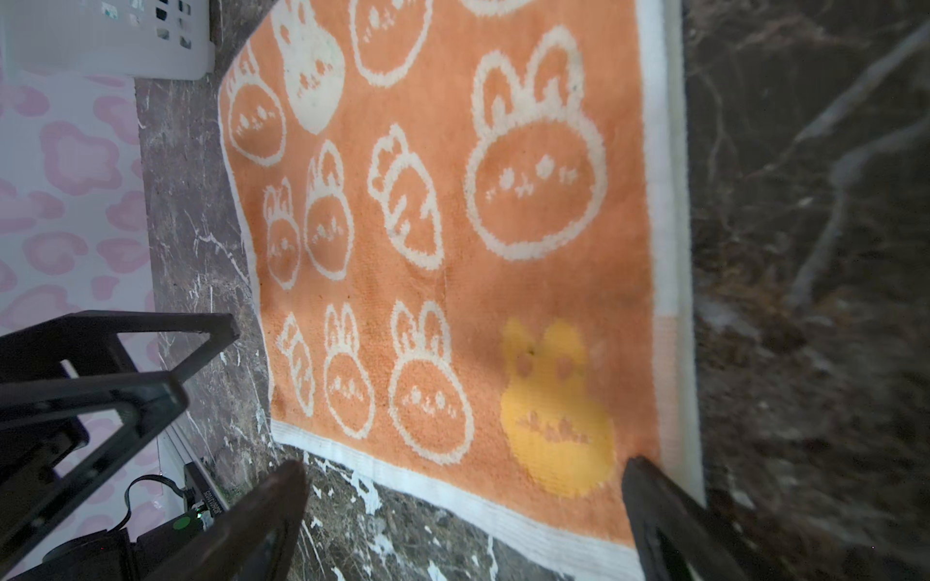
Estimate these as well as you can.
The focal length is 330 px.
- Moving the white perforated basket at x=111, y=37 away from the photo's centre by pushing: which side is the pusher on, right or left?
- right
- Which half of the photo, left or right, would you crop off to get rid of the part of the white perforated basket at x=111, y=37?
- left
